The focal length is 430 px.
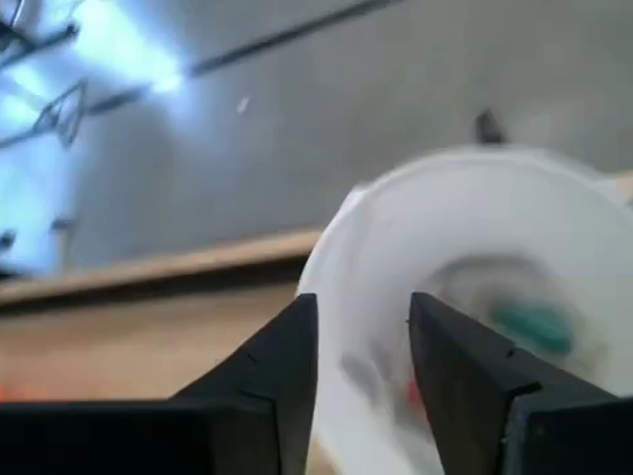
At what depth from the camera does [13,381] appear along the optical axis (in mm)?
440

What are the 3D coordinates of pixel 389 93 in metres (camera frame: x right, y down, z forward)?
(0.250, -0.491, 1.446)

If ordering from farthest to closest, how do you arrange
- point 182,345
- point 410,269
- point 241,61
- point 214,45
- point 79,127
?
point 79,127 > point 214,45 > point 241,61 > point 182,345 > point 410,269

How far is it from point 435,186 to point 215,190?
153.8 cm

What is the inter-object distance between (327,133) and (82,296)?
118.8 centimetres

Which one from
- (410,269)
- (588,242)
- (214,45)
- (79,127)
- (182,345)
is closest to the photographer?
(588,242)

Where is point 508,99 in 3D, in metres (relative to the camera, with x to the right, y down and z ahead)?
(0.570, -0.409, 1.246)

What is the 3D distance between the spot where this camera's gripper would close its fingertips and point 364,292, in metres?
0.12

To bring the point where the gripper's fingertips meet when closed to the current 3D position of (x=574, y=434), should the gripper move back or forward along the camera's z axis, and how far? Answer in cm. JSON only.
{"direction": "back", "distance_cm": 6.4}

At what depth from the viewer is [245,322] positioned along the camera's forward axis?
342 millimetres

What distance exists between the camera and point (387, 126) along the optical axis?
55.28 inches

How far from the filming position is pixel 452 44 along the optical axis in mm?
1402

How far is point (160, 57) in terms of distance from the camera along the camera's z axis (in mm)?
2154

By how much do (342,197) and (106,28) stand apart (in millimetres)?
2047

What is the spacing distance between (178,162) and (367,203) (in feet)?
5.71

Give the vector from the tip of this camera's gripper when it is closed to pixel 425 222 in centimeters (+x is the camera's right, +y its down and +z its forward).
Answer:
(3.8, -2.6, 9.4)

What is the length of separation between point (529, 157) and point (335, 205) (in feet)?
4.00

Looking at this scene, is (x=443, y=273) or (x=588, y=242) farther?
(x=443, y=273)

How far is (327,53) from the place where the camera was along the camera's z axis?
1.64 metres

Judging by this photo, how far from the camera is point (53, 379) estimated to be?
416mm

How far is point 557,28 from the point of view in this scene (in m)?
1.25

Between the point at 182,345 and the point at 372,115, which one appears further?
the point at 372,115

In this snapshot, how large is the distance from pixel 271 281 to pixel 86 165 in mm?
2114

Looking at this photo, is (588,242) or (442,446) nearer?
(442,446)

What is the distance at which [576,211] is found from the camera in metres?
0.16

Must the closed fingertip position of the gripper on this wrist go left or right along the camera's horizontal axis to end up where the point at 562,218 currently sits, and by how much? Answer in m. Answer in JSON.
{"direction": "right", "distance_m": 0.085}

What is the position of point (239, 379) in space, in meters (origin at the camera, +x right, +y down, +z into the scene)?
(-0.011, 0.021, 0.064)
